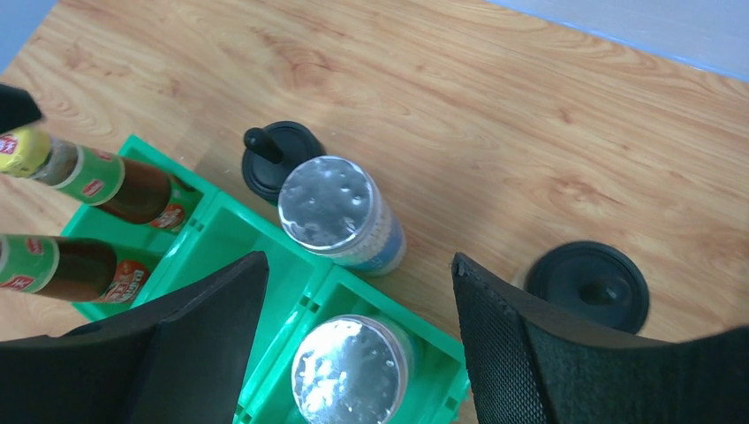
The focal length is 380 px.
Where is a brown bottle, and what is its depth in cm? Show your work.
Position in the image: (76, 269)
Edge pixels: (75, 301), (79, 239)
Apparent size = √((79 − 75)² + (301 − 239)²) = 62 px
Actual size ≈ 4.9 cm
Distance from the camera = focal length × actual size / apparent size = 380 × 4.9 / 62 = 30.0 cm
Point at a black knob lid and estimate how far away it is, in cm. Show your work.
Position in the image: (282, 145)
Edge pixels: (246, 183), (301, 125)
Apparent size = √((301 − 246)² + (183 − 125)²) = 80 px
Actual size ≈ 5.9 cm
Distance from the camera = focal length × actual size / apparent size = 380 × 5.9 / 80 = 28.0 cm
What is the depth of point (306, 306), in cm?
27.7
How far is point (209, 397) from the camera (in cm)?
10.0
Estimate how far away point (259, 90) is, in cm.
43.5
